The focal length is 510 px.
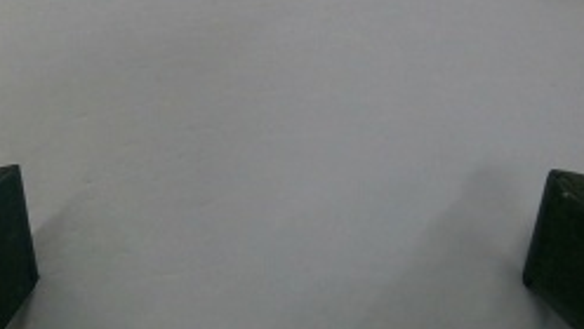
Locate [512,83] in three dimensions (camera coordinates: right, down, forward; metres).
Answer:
(0.050, -0.018, 0.124)

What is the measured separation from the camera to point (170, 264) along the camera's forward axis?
95 mm

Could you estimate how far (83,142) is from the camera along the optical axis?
4.13 inches

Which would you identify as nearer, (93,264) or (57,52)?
(93,264)

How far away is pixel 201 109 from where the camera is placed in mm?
112

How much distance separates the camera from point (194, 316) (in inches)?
3.57

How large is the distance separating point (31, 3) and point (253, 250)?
3.21 inches

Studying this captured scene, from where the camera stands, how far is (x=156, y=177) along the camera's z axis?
0.10 metres

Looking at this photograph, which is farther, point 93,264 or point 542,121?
point 542,121

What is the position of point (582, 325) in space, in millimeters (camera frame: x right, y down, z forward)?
(43, 24, 77)

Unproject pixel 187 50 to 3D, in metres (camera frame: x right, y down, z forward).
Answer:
(-0.024, -0.026, 0.119)

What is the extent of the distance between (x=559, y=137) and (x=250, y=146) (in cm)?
6.8

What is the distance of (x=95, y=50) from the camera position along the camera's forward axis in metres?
0.12

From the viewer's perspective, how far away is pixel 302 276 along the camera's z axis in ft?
0.32

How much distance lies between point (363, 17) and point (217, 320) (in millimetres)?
81

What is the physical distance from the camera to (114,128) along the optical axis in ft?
0.35

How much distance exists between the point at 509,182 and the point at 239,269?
0.06m

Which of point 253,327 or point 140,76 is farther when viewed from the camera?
point 140,76

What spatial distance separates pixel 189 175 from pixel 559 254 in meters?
0.07

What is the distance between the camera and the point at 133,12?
122 mm

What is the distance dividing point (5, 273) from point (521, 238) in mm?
95
